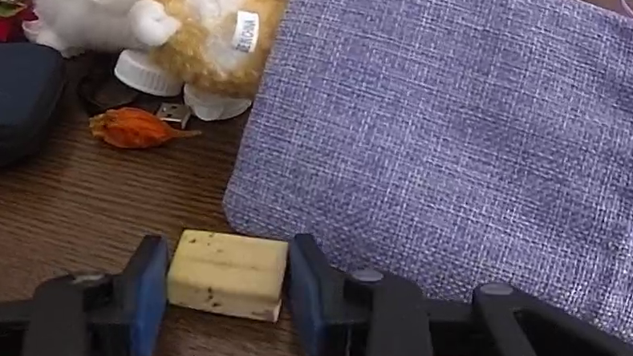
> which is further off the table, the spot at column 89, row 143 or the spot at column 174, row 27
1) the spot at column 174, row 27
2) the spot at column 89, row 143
1
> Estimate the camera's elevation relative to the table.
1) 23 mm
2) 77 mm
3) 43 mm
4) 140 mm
4
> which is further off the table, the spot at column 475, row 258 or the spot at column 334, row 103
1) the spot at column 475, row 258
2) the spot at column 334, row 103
2
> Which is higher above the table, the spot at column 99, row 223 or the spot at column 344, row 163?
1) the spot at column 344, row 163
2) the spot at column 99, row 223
1
